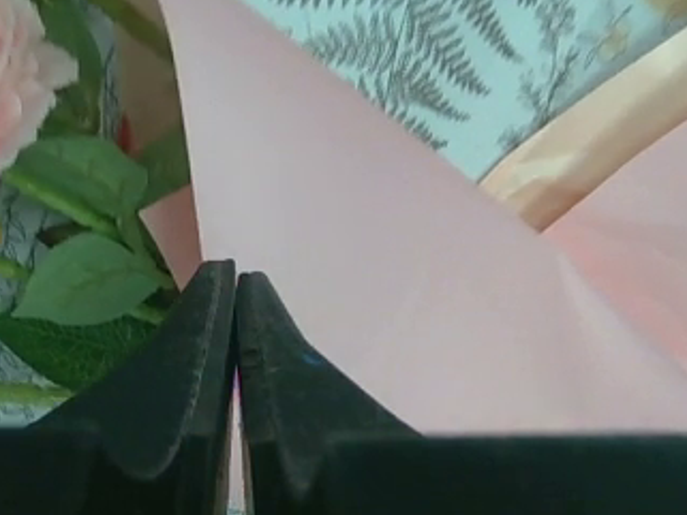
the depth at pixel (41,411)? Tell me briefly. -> It's roughly 25.1 centimeters from the lens.
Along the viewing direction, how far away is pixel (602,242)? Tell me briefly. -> Around 31.2 centimeters.
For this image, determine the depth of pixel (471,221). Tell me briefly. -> The camera is 25.1 centimeters from pixel (471,221).
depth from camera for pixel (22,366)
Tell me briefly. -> It's roughly 25.7 centimeters from the lens.
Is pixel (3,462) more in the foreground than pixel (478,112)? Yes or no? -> yes
